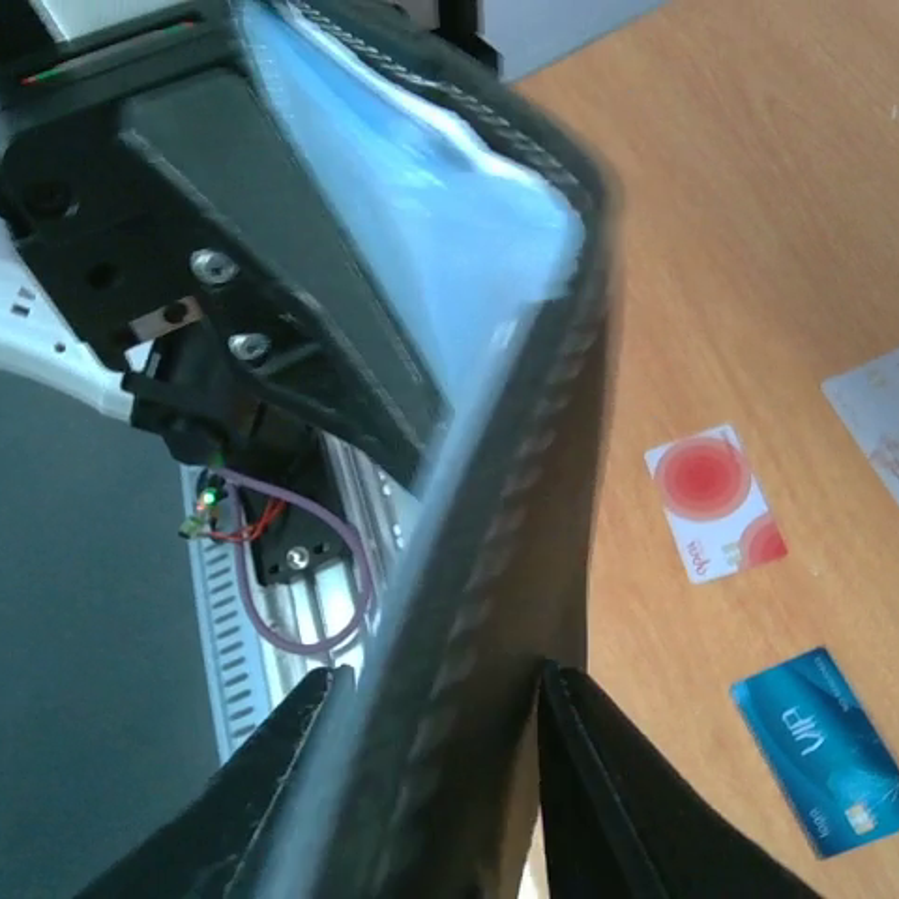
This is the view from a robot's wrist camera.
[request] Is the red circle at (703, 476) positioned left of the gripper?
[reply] No
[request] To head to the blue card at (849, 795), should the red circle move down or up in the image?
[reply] Down
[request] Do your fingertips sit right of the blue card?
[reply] No
